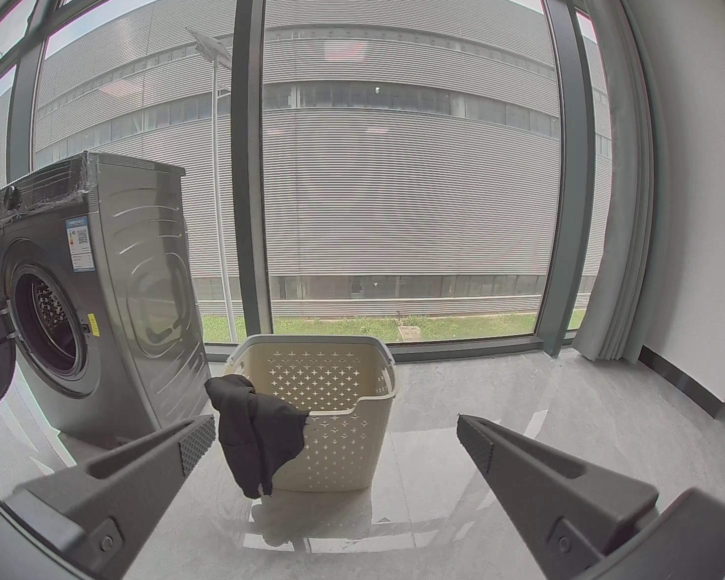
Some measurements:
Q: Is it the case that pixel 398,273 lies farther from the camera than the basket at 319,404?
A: yes
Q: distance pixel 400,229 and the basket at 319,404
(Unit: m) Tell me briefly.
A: As the crow flies, pixel 400,229 to the basket at 319,404 is 0.733 meters.
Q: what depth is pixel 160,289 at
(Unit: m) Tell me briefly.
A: The camera sees pixel 160,289 at a depth of 0.561 meters.
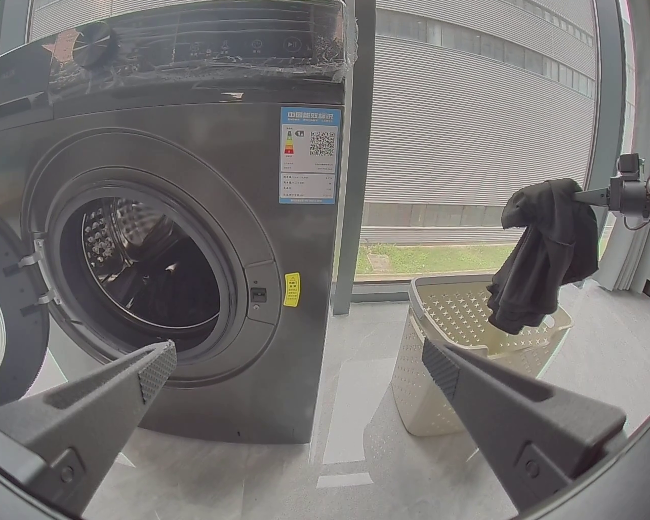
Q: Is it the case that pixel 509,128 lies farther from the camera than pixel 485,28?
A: yes
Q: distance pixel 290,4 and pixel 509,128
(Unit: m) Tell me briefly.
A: As the crow flies, pixel 290,4 to pixel 509,128 is 1.134 meters.
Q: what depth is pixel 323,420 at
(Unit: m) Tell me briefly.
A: The camera sees pixel 323,420 at a depth of 0.660 meters.
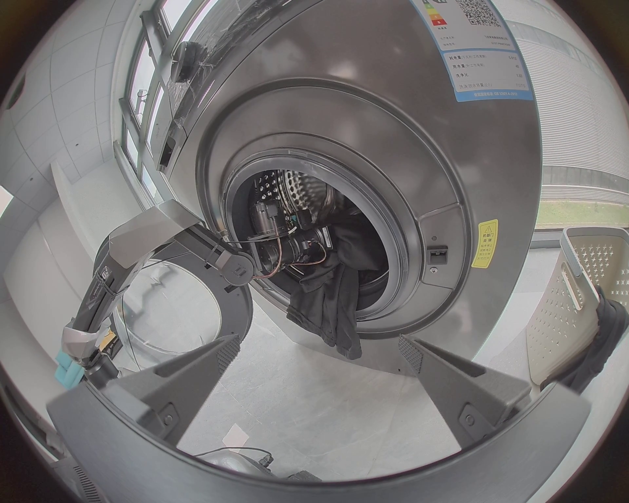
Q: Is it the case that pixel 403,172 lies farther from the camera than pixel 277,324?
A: no
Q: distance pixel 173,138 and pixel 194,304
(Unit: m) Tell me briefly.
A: As the crow flies, pixel 173,138 to pixel 194,304 is 0.336 meters.
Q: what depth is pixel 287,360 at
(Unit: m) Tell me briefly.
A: The camera sees pixel 287,360 at a depth of 0.603 meters.
